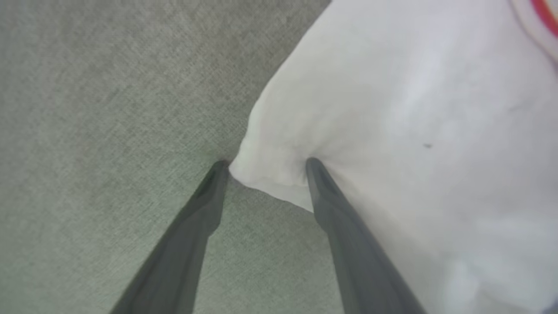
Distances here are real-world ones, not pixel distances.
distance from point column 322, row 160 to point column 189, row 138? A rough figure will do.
Around 6 centimetres.

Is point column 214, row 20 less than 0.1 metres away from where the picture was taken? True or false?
true

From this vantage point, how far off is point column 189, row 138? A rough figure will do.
Point column 189, row 138 sits about 9 centimetres away.

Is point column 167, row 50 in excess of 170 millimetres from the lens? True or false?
false

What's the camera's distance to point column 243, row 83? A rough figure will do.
Estimated at 8 centimetres.

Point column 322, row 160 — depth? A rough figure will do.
About 10 centimetres from the camera.

